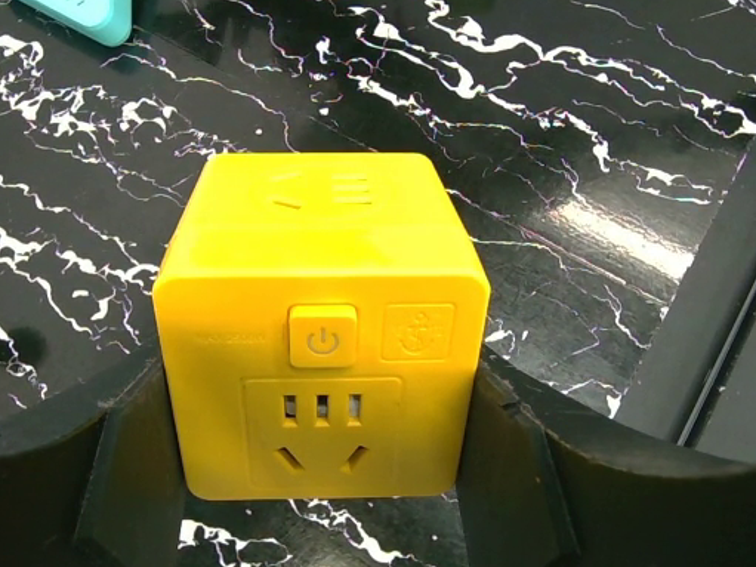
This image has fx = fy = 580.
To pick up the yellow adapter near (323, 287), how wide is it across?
It measures about 5.7 cm.
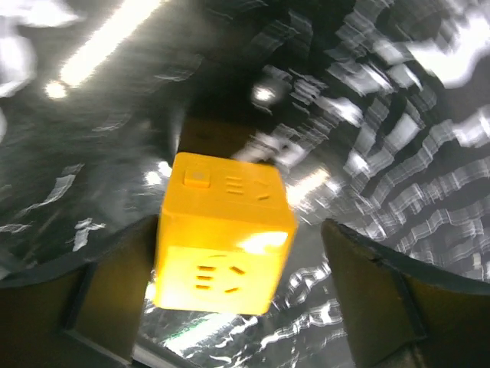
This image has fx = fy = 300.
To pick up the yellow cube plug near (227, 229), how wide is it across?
It measures about 5.4 cm.
